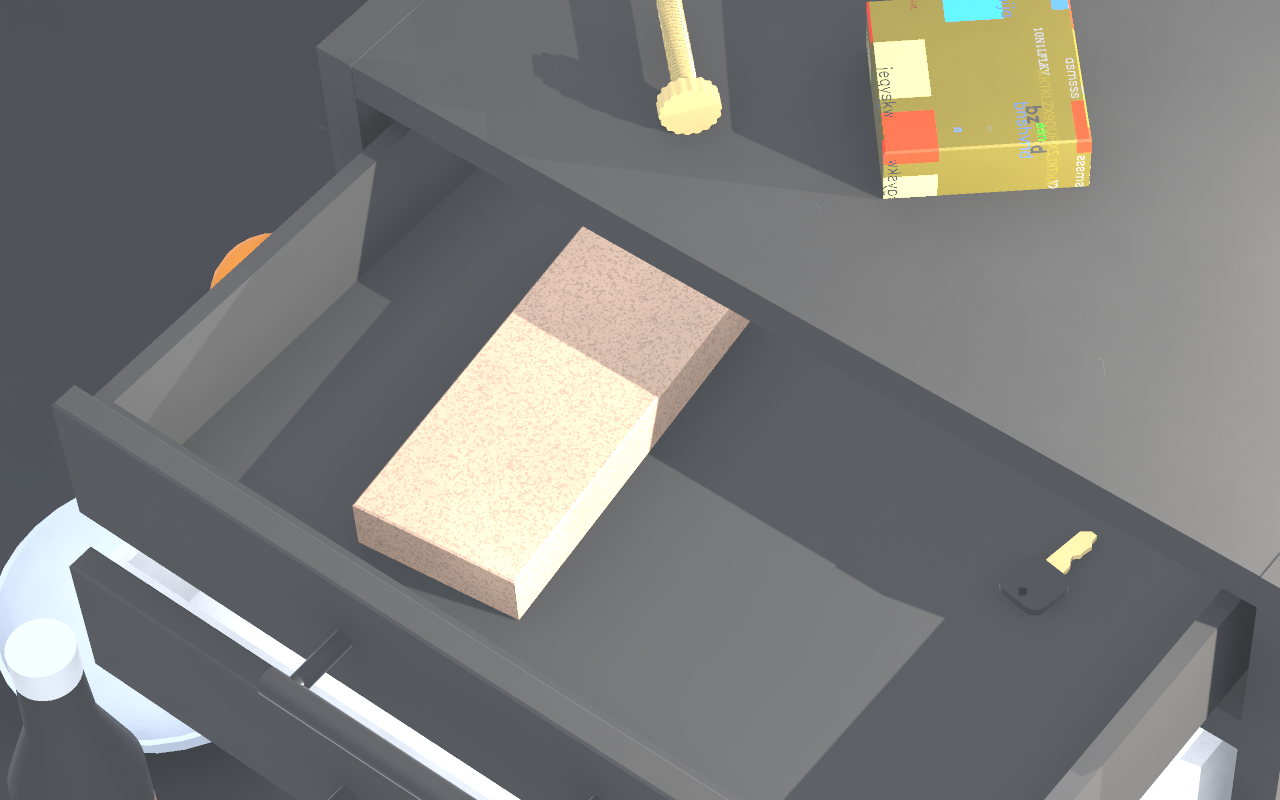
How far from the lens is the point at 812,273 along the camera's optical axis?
1390 millimetres

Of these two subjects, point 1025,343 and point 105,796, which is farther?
point 105,796

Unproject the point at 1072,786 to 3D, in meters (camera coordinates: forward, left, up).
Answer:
(1.282, -0.146, -0.130)

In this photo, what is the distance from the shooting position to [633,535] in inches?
56.04

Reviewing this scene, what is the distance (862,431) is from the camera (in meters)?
1.450

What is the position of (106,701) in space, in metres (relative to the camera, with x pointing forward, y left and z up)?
(1.831, 0.256, -0.145)

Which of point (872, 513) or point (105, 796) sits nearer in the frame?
point (872, 513)

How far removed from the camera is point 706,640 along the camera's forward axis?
1392 mm

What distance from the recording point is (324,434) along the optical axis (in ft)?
4.793

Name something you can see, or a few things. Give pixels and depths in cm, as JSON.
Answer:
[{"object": "key", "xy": [1044, 576], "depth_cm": 139.8}]

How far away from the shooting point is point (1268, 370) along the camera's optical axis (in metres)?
1.351

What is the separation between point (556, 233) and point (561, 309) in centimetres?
6.5

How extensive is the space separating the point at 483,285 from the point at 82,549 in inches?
17.00

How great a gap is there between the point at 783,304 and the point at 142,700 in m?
0.565

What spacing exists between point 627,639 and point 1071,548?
0.168 meters

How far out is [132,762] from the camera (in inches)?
64.36

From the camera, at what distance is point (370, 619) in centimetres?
133.5

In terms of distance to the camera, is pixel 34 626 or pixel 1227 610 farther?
pixel 34 626
